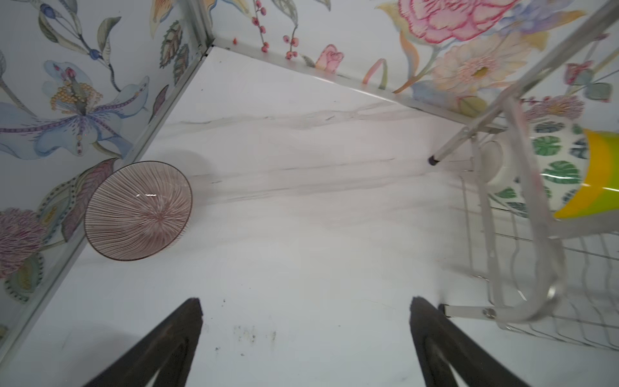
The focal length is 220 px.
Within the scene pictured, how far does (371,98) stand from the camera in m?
0.438

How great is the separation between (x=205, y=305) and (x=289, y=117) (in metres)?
0.304

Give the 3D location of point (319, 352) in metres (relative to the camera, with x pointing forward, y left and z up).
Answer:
(0.271, -0.017, -0.191)

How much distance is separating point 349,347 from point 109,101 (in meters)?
0.482

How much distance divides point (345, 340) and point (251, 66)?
0.468 metres

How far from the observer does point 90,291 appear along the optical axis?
0.270 meters

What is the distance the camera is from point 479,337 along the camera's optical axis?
0.973ft

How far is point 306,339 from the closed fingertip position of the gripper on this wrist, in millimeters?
221

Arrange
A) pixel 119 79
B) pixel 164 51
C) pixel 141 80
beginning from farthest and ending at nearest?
pixel 164 51
pixel 141 80
pixel 119 79

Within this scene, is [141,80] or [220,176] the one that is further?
[141,80]

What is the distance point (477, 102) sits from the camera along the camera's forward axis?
1.466ft

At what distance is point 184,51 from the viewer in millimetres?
457

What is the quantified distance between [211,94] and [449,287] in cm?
48.9

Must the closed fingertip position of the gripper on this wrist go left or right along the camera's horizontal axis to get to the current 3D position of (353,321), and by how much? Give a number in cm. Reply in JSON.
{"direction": "right", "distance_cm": 6.3}

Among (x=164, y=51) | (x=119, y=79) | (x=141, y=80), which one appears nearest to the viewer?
(x=119, y=79)

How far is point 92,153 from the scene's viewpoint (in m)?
0.334

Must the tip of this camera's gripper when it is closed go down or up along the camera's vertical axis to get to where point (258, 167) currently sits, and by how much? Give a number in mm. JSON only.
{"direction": "up", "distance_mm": 84}

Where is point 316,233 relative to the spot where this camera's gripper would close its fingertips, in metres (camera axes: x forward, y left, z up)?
(0.232, -0.016, -0.011)

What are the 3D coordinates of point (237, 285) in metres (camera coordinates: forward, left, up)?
(0.289, 0.091, -0.121)

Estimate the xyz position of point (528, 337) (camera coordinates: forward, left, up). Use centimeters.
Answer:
(30.3, -31.0, -19.5)

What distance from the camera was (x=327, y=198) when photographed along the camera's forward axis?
34.8cm

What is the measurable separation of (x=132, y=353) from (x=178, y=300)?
25.4cm

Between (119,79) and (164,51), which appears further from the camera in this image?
(164,51)

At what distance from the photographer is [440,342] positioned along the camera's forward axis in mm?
76

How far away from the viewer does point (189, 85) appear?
401mm

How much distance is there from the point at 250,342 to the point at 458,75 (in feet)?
1.785
